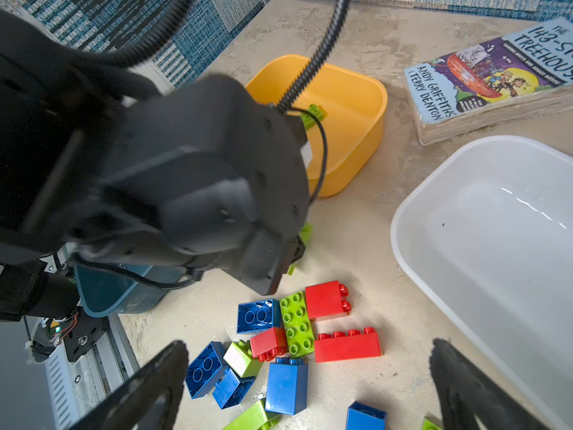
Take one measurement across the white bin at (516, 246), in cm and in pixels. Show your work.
Physical span ≈ 20.0 cm
Opposite edges: (529, 138), (529, 400)
Apparent span = 400 − 138 = 262 px
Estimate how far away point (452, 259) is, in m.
0.27
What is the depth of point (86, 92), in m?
0.12
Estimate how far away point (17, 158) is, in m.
0.09
